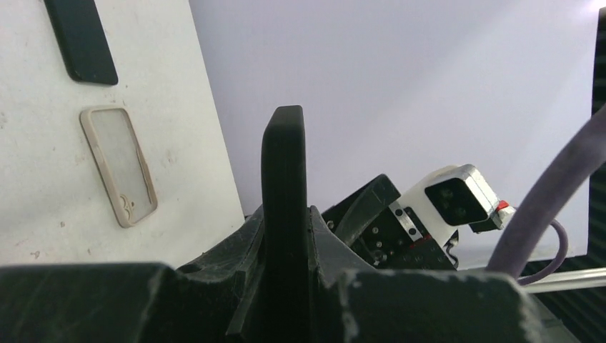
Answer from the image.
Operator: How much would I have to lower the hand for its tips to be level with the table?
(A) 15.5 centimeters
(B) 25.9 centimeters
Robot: (B) 25.9 centimeters
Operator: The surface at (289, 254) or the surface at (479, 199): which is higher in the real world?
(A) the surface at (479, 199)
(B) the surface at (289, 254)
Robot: (A) the surface at (479, 199)
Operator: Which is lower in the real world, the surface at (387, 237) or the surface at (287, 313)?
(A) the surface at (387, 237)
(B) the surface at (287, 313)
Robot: (B) the surface at (287, 313)
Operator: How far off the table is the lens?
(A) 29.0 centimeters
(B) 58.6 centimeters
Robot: (A) 29.0 centimeters
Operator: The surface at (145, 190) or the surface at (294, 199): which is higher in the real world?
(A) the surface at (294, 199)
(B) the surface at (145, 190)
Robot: (A) the surface at (294, 199)
